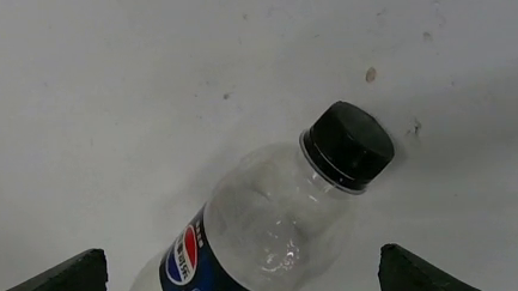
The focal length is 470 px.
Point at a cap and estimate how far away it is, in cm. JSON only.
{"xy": [346, 144], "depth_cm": 15.9}
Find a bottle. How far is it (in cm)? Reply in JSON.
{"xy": [274, 224], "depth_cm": 17.9}
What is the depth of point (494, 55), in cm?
15.3
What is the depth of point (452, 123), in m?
0.169
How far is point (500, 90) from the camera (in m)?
0.156
